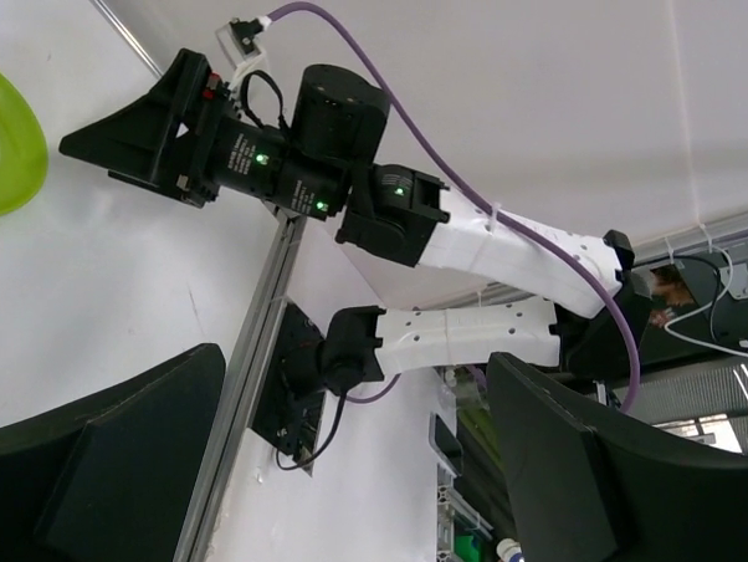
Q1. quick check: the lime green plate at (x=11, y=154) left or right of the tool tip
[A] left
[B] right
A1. A

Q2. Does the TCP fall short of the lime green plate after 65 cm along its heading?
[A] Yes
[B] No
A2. B

